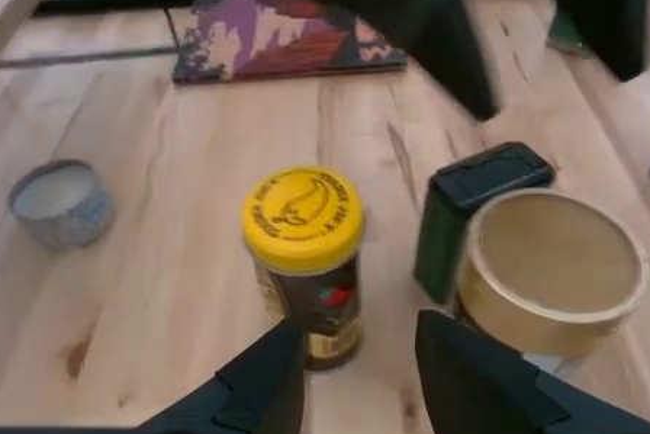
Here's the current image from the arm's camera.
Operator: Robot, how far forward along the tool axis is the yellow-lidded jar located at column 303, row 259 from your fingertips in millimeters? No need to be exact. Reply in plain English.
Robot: The approach-axis offset between the TCP and the yellow-lidded jar located at column 303, row 259 is 64 mm.
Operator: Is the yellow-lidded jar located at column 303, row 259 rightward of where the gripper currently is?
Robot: No.
